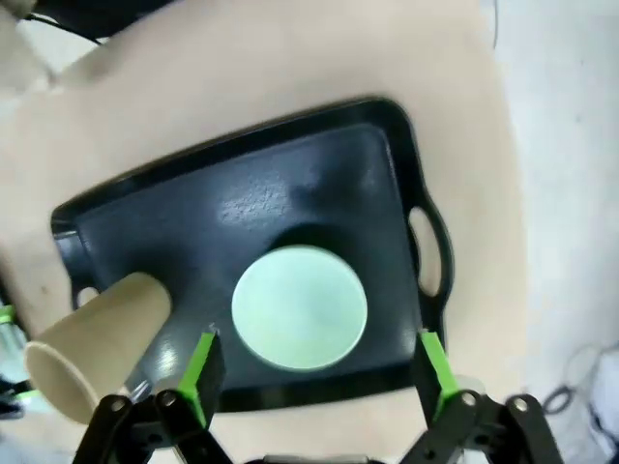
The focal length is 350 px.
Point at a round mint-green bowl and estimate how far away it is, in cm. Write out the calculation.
Position in the image: (300, 304)
Edge pixels: (232, 307), (367, 307)
Size in pixels = 367 − 232 = 135 px
Real size ≈ 11.2 cm
Depth = focal length × real size ÷ size in pixels = 350 × 11.2 ÷ 135 = 29.0 cm
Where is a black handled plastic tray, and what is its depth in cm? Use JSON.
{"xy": [327, 178], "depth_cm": 30.4}
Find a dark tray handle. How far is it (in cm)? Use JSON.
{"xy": [432, 304], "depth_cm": 31.9}
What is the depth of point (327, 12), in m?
0.258
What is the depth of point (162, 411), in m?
0.089
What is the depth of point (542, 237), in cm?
120.3
